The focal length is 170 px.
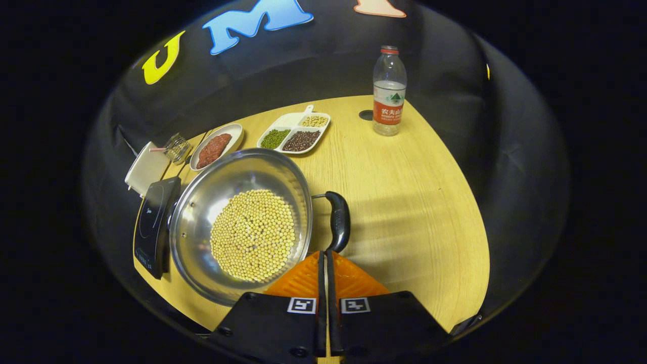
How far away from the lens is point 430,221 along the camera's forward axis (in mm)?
197

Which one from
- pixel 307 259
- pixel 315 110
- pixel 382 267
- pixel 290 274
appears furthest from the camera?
pixel 315 110

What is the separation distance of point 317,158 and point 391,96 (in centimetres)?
20.1

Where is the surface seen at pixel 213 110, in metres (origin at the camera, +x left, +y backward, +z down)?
(0.458, -0.481, -0.349)

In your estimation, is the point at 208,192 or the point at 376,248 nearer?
the point at 376,248

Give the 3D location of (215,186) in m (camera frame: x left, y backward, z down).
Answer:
(0.215, -0.267, 0.002)

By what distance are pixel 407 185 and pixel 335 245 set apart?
17.0 cm

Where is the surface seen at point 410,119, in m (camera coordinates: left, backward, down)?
(-0.221, -0.343, -0.194)

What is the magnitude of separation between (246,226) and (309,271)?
184mm

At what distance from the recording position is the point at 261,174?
0.267 metres

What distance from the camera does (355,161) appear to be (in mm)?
293

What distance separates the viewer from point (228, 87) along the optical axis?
406 mm

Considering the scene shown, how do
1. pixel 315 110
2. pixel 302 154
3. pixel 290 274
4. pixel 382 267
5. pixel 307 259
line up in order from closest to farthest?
pixel 290 274 < pixel 307 259 < pixel 382 267 < pixel 302 154 < pixel 315 110

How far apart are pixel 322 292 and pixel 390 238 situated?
0.496ft

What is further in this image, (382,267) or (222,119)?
(222,119)

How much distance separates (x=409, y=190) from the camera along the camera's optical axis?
235mm

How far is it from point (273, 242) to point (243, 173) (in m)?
0.152

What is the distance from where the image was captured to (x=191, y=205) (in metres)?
0.239

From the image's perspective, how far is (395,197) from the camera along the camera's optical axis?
0.763 ft

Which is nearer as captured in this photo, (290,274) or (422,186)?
(290,274)

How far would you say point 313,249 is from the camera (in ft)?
0.695

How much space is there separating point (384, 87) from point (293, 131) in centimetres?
23.6

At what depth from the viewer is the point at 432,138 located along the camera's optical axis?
29.1 centimetres
